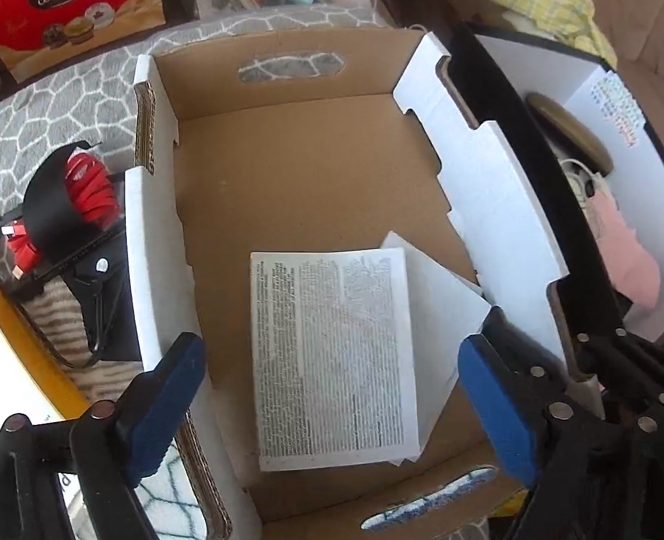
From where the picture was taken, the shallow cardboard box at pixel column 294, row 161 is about 20.1 cm away.
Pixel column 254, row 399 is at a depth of 15.7 cm.
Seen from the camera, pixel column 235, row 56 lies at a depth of 16.4 cm.
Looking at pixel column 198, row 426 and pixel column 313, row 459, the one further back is pixel column 313, row 459.
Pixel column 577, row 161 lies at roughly 33.7 cm from the camera.
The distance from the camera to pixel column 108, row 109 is 19.5 cm.
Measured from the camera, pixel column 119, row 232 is 17.3 cm away.
